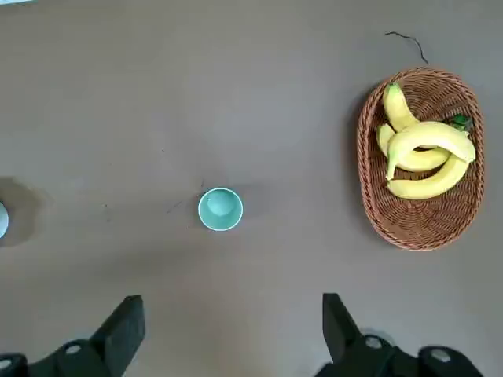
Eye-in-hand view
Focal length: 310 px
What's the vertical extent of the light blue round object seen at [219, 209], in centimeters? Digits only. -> 6
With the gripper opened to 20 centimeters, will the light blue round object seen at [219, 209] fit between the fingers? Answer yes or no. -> yes
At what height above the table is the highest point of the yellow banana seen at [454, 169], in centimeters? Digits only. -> 7
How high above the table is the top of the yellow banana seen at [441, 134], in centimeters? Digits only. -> 9
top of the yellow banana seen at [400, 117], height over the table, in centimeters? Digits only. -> 8
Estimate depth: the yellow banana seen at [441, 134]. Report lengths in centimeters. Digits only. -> 54
